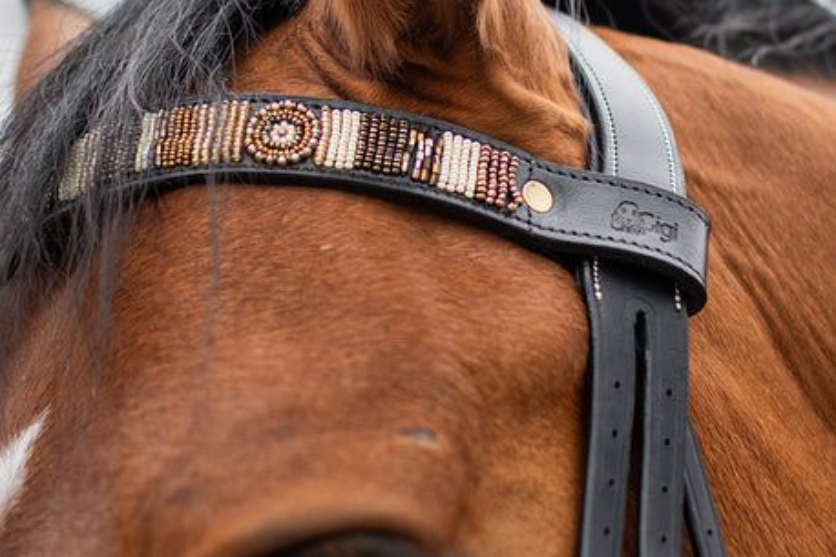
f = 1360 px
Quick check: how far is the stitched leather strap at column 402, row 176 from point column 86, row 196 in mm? Approx. 99 millimetres
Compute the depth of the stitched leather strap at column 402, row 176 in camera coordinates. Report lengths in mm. Approx. 412 millimetres
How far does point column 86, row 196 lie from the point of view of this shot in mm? Approx. 421 millimetres
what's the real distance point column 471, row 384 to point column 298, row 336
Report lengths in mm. Approx. 50 millimetres
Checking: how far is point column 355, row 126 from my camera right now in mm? Approx. 419 millimetres
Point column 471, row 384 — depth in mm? Approx. 382 millimetres
